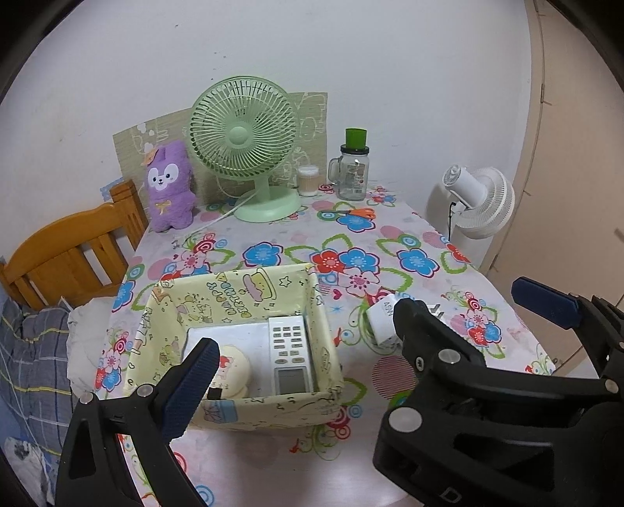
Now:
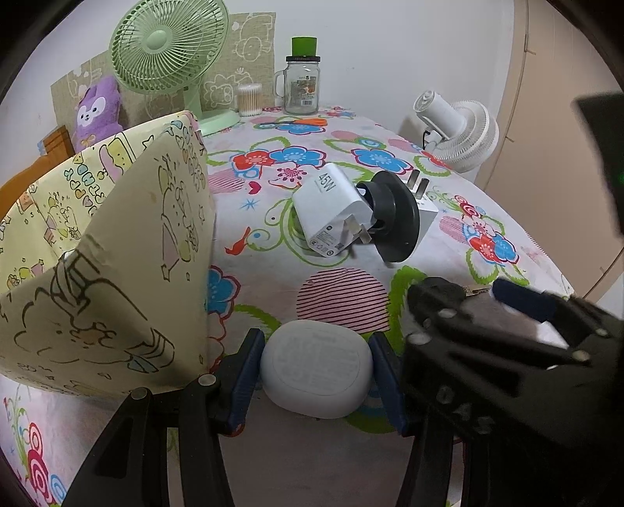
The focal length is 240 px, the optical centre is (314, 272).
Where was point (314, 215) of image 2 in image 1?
[382, 330]
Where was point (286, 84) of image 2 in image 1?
[340, 171]
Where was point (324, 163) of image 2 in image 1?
[379, 269]
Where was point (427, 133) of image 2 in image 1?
[453, 205]
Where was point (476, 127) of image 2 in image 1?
[495, 198]
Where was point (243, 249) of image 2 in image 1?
[339, 343]
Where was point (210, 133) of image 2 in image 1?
[281, 217]
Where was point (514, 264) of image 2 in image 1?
[497, 343]
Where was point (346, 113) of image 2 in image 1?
[388, 197]
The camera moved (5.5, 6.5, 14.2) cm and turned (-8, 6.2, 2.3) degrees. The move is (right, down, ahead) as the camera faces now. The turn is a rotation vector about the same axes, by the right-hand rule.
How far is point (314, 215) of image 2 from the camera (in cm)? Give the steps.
Same point in image 1: (382, 330)
Lens distortion: small
Corrected for the turn = (382, 330) rotated by (8, -6.2, -2.3) degrees = (355, 292)
Disparity in y = 292 - 215 = 77 px
Pixels from centre = 292 - 272 = 20 px
Depth = (focal length · move down - pixels from centre · move ahead) / disparity = (240 · 6.5 - 20 · 14.2) / 77 = (1560 - 284) / 77 = 1276 / 77 = 16.6 cm
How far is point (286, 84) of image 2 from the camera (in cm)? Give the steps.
Same point in image 1: (340, 171)
Lens distortion: too large to triangulate
Estimated depth ≈ 38.5 cm
